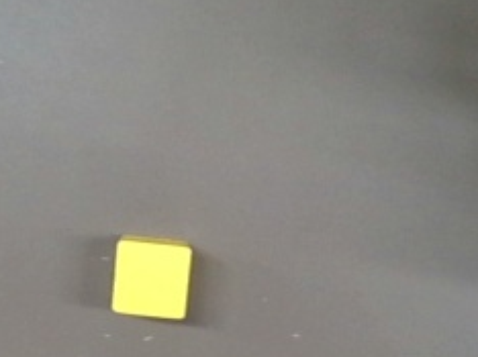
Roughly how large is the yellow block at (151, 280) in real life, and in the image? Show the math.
Actual size ≈ 5.3 cm
Edge pixels: (148, 317), (155, 240)
Apparent size = sqrt((155 - 148)^2 + (317 - 240)^2) = 77 px
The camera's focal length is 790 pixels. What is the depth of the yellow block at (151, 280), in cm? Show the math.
Depth = focal length * actual size / apparent size = 790 * 5.3 / 77 = 54.4 cm
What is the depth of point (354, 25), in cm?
54.7
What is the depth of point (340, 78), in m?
0.553
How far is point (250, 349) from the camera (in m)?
0.586
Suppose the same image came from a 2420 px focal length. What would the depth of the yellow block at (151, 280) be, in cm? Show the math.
Depth = focal length * actual size / apparent size = 2420 * 5.3 / 77 = 166.6 cm
